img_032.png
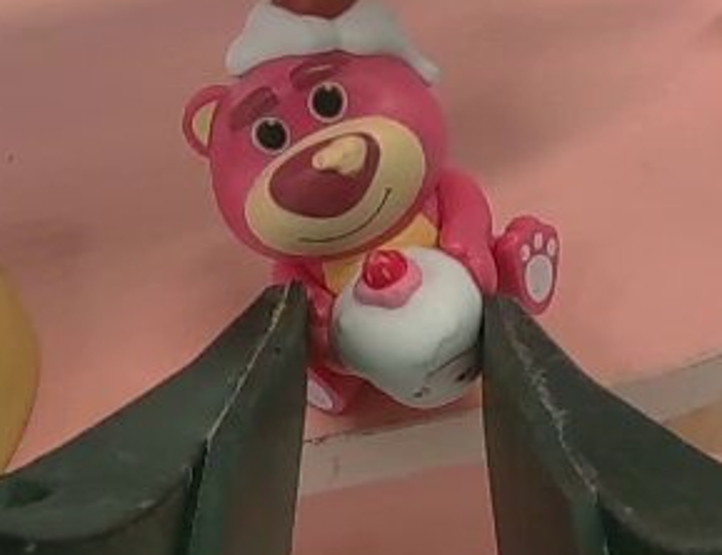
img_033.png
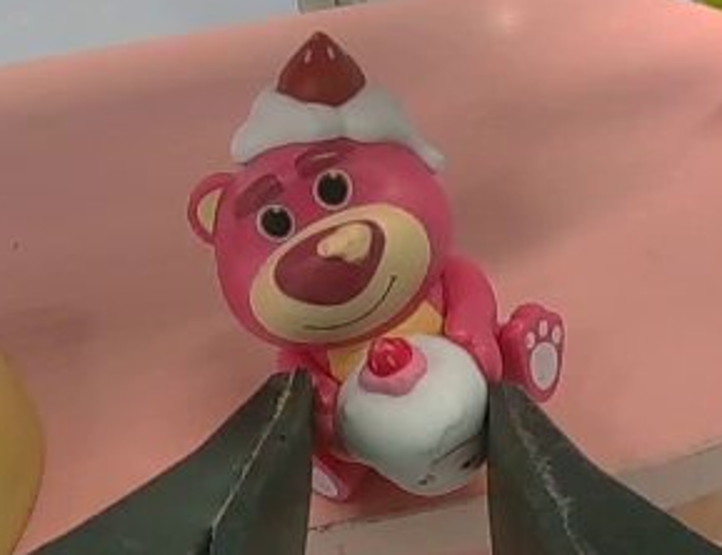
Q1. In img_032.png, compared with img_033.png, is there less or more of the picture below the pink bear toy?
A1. more

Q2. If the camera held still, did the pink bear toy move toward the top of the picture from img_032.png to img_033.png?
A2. no

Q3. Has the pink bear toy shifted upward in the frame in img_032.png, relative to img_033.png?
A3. yes

